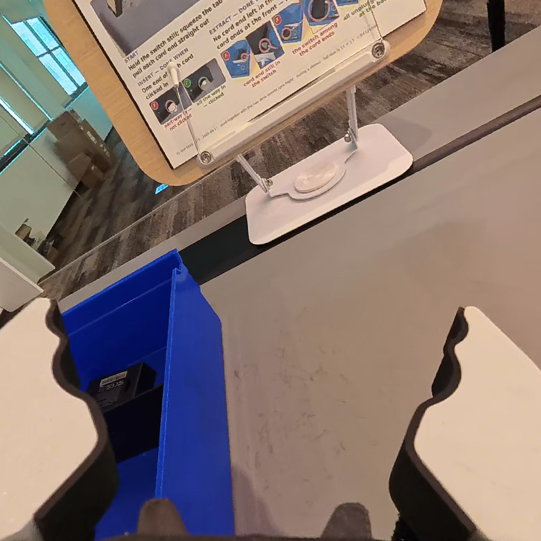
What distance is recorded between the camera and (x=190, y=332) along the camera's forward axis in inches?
12.54

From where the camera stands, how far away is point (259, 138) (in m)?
0.41

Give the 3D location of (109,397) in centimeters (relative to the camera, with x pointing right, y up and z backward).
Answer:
(-17.6, -14.2, -38.5)

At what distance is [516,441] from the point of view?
71 millimetres

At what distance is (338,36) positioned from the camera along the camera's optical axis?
37.9 cm

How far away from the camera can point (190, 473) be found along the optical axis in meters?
0.22

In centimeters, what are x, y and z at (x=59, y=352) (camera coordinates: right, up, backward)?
(-5.3, -2.1, -8.9)

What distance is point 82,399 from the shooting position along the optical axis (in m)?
0.08

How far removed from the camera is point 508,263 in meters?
0.31

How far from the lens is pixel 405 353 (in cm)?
29.3

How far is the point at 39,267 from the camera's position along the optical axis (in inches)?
131.49

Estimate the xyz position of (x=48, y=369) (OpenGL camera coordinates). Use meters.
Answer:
(-0.052, -0.024, -0.083)
